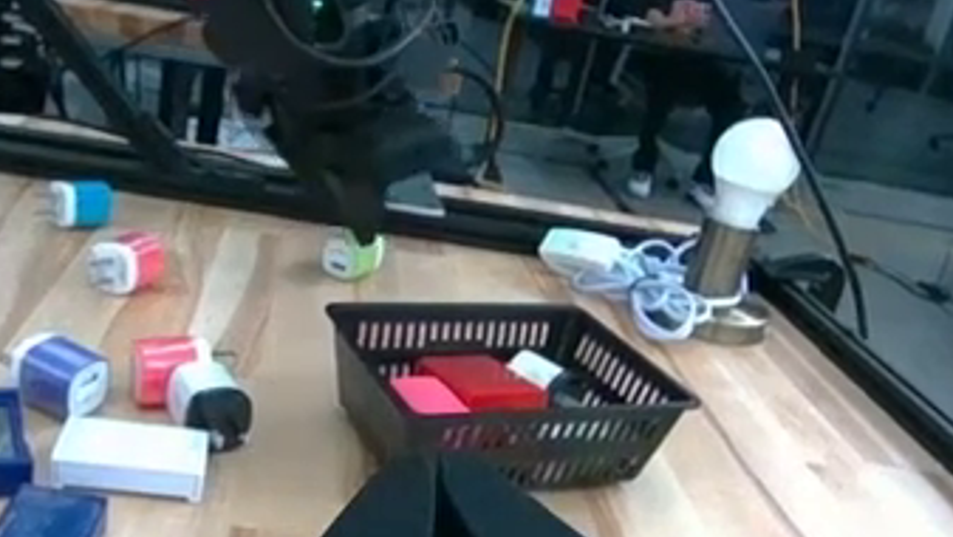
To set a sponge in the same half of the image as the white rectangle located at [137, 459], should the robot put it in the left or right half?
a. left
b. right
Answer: a. left
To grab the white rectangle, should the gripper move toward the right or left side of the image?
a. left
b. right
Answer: a. left
